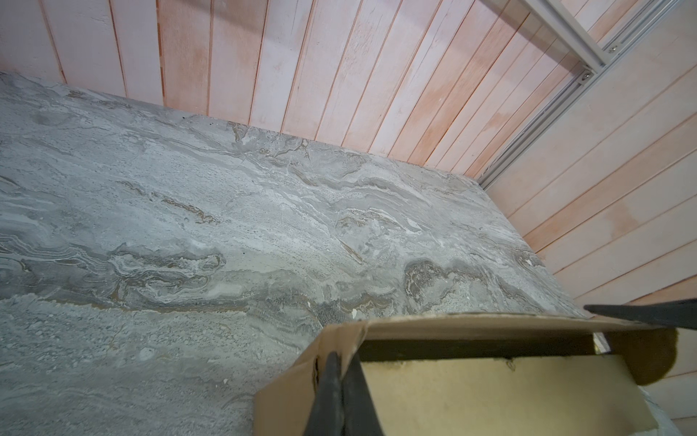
Query: how far away is the spot at pixel column 564, row 269 from the camera in this shot
(Unit: millimetres)
Result: 668
Query: How much more depth does the spot at pixel column 630, row 18 have than the spot at pixel column 57, row 61, in millimetres?
Result: 222
Query: the spot at pixel column 255, row 246 vs the spot at pixel column 565, row 89, which is further away
Result: spot at pixel column 565, row 89
Query: How far does the spot at pixel column 227, row 193 lie from the point of view of this shot, in millimetres?
Result: 357
